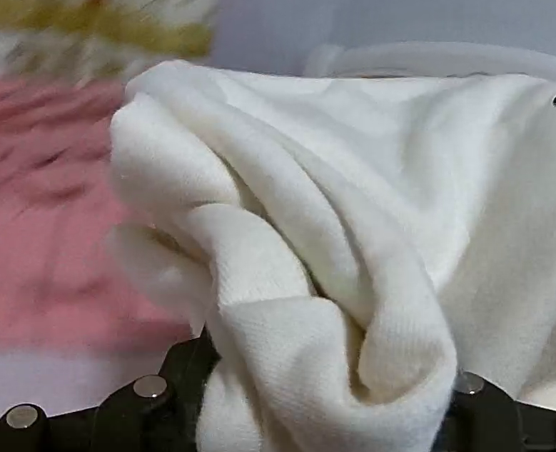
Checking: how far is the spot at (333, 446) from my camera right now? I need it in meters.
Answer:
0.067 meters from the camera.
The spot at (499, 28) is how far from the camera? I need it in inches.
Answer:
It's about 37.6 inches away.
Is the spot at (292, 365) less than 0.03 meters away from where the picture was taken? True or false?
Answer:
false
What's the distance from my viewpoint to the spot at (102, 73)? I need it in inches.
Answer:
Around 38.4 inches.
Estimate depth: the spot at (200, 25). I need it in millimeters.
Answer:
1049 millimeters from the camera.
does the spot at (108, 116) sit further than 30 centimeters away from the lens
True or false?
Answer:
true
